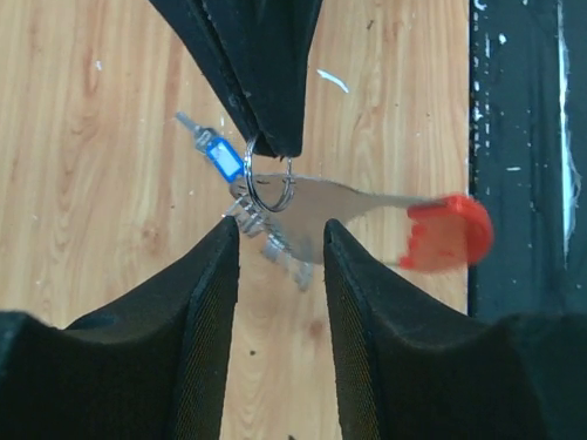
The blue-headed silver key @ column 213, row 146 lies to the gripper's left.
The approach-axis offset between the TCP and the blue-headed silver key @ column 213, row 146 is 22cm.
